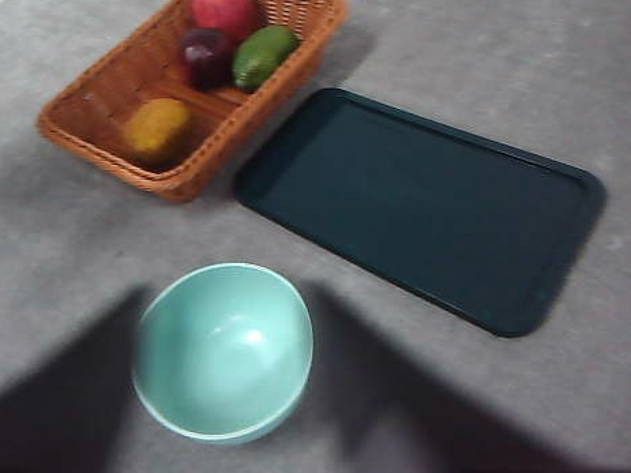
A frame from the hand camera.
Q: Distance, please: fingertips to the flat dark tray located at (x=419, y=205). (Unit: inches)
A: ~16.0 in.
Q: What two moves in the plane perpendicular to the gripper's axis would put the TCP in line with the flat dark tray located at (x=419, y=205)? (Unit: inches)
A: 6.2 in right and 5.8 in down.
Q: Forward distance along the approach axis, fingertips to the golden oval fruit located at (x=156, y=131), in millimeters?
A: ~412 mm.
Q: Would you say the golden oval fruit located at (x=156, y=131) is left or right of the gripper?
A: Left.
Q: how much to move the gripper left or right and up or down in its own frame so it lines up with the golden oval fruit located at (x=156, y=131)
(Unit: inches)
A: 2.4 in left and 4.2 in down.
